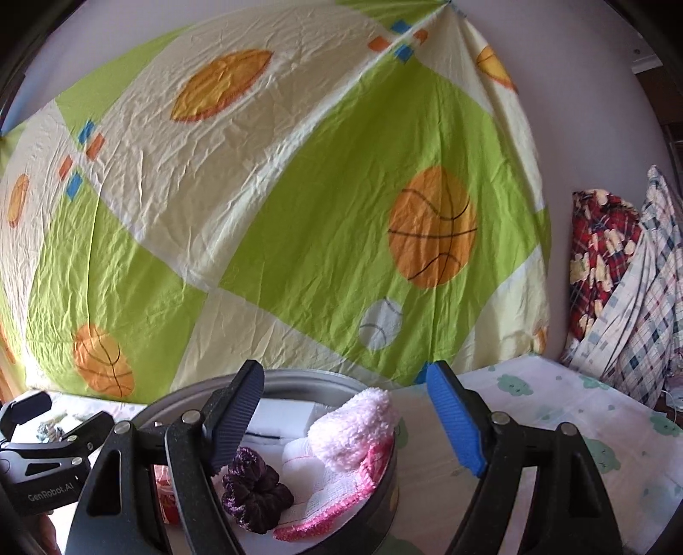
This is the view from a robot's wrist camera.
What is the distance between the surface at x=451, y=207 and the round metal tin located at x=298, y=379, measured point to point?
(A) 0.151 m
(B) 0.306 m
B
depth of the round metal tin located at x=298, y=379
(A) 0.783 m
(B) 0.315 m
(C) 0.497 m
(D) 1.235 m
B
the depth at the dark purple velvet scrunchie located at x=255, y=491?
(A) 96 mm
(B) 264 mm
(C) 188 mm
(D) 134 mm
D
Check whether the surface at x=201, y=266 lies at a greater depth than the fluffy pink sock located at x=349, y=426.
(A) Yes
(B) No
A
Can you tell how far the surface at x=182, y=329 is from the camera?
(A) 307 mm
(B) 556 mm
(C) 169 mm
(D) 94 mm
A
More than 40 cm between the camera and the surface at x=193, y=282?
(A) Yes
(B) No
B
